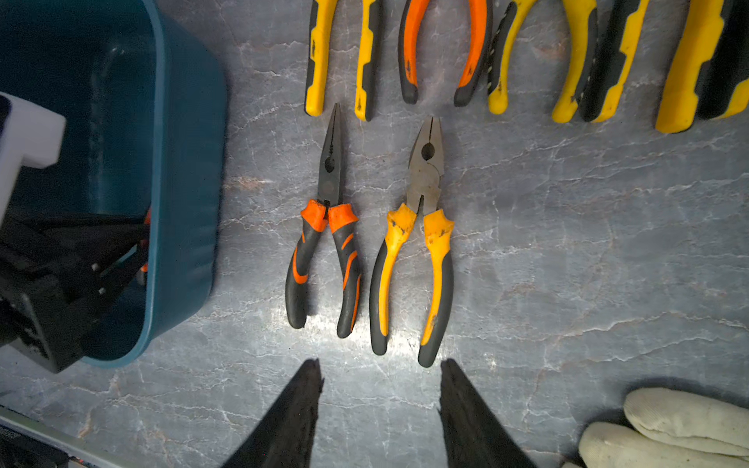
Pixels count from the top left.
Along the tool axis, the dark teal storage box seen at (102, 61) sits beyond the tool tip by 21.3cm.
Along the tool axis, the yellow-handled pliers seen at (427, 156) sits beyond the tool tip by 11.9cm.
In the gripper frame, the vertical correction needed to align with the dark teal storage box seen at (102, 61) is 10.8cm up.
The lateral correction needed for the dark teal storage box seen at (102, 61) is to the left.
